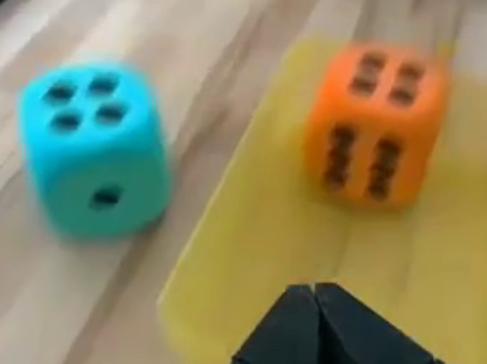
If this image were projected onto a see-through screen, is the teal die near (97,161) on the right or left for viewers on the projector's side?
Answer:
Left
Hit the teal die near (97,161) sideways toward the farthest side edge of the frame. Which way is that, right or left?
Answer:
Right
